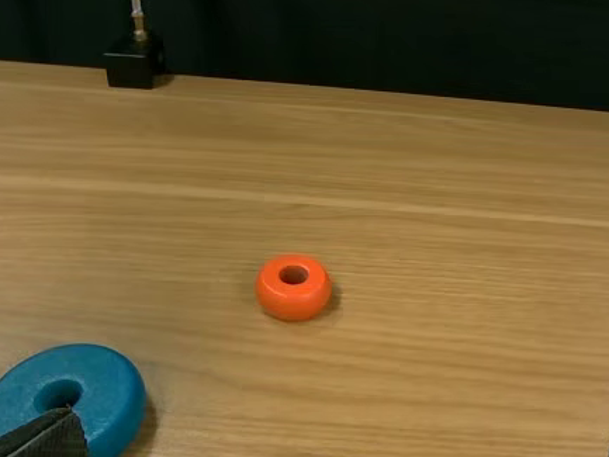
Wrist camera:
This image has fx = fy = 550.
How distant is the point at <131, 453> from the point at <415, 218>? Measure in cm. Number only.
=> 25.1
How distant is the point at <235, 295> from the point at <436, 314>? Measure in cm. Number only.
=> 12.2
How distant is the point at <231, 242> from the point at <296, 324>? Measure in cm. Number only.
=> 8.8
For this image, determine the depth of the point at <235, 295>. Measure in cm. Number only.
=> 33.3
